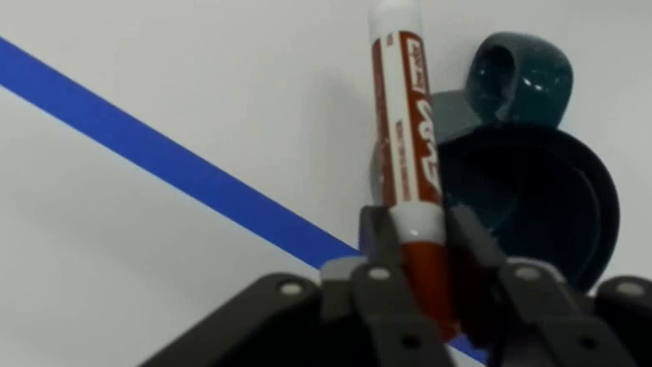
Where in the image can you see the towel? Can't see any towel
